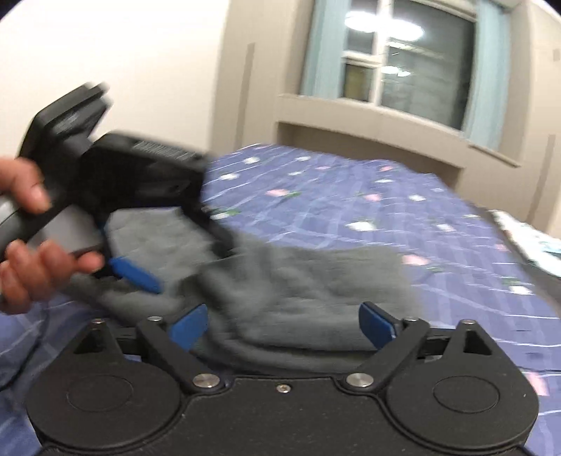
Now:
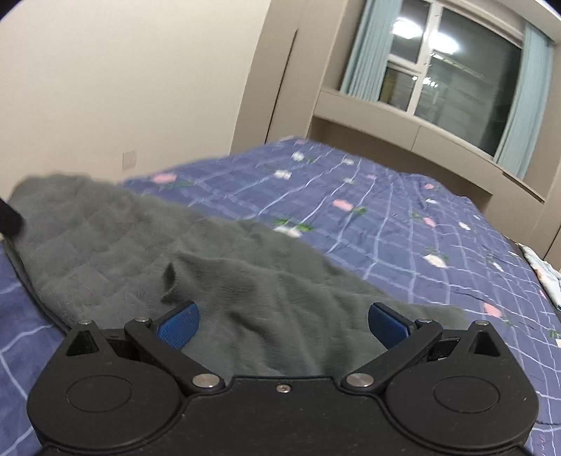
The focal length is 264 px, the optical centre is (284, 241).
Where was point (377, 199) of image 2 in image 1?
[320, 184]
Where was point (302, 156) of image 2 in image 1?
[256, 159]
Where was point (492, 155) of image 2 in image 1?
[462, 131]
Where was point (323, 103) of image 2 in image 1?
[284, 108]
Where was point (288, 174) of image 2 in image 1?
[235, 176]
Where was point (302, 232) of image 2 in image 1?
[227, 216]
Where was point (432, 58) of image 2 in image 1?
[389, 47]
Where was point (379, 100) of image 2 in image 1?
[342, 96]
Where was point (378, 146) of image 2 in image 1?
[344, 140]
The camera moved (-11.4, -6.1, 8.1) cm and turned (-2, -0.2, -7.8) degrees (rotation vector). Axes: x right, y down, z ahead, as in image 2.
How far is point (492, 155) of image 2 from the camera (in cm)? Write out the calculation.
Match in image 1: (462, 131)
Lens distortion: too large to triangulate
Depth: about 172.2 cm
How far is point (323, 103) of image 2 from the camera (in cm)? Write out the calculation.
Match in image 1: (284, 108)
Lens distortion: too large to triangulate
Depth: about 152.9 cm
